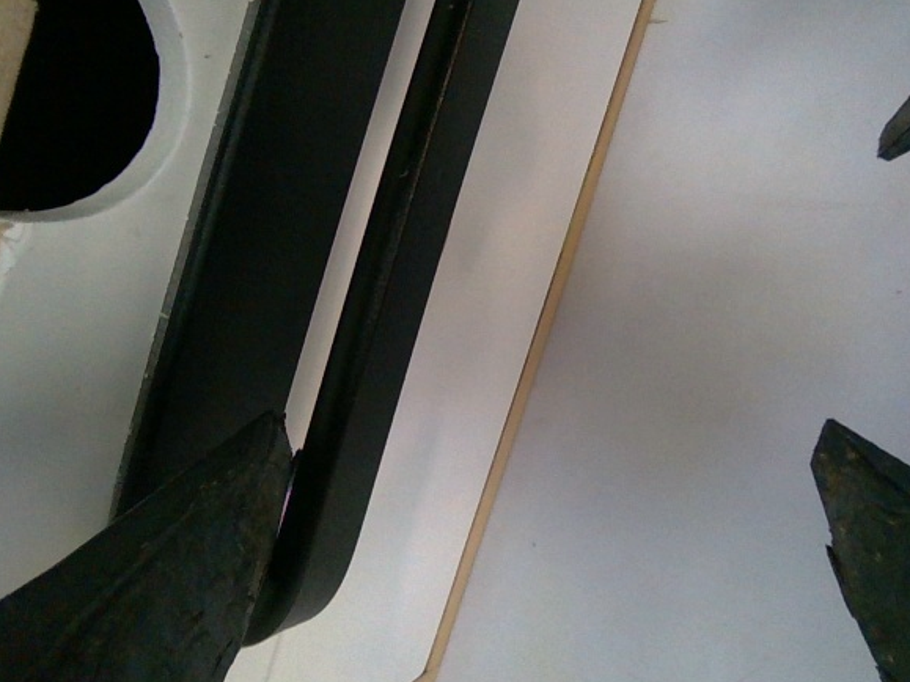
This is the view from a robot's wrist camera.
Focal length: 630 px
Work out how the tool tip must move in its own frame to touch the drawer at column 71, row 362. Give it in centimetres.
6.6 cm to the left / 2.2 cm up / 0.6 cm back.

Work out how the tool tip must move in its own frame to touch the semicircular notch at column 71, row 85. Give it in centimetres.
6.3 cm to the left / 5.6 cm up / 0.8 cm forward.

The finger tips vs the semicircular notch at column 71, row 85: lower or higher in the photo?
Lower.

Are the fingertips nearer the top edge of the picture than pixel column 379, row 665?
Yes.

